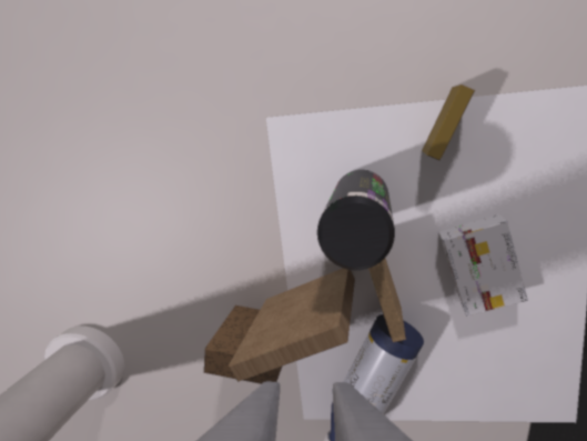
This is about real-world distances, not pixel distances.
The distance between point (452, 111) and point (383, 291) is 159 millimeters.
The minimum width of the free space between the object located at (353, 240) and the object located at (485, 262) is 57 millimeters.
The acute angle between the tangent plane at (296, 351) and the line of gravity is 90 degrees.
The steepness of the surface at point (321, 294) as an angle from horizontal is 90 degrees.
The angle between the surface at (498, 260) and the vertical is 90 degrees.
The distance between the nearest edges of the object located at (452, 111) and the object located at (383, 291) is 87 millimeters.
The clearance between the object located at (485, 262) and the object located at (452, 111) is 73 millimeters.
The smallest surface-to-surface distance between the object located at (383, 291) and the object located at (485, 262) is 57 millimeters.
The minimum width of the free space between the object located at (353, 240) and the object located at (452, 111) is 43 millimeters.
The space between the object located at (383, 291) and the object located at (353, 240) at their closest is 11 millimeters.
